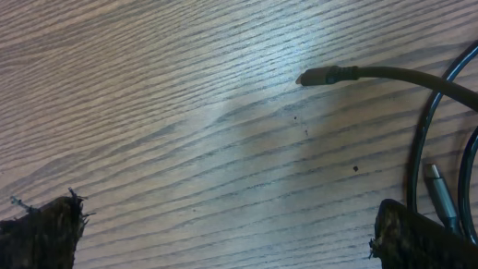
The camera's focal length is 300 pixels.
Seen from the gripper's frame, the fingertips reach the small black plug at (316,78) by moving 2.0 inches to the right, 0.4 inches up and 3.9 inches forward.
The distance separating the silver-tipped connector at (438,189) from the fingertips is 5.2 inches.
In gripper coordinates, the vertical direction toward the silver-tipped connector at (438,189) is down.
